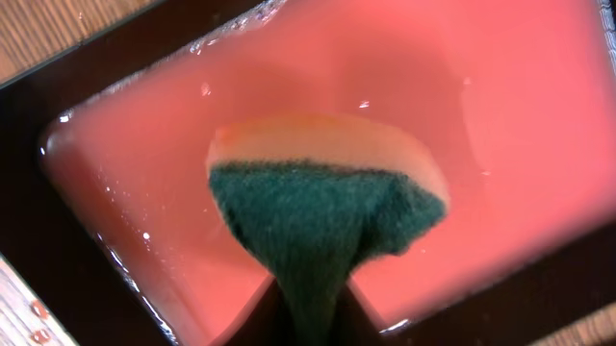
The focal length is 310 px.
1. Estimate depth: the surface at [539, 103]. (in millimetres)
150 millimetres
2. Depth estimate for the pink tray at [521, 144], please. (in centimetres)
15.4 centimetres
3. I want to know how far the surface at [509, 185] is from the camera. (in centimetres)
15.7 centimetres
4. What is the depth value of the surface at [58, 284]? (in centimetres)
12.0 centimetres
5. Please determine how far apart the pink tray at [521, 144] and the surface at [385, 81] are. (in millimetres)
76 millimetres
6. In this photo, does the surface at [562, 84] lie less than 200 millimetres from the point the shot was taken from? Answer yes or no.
yes
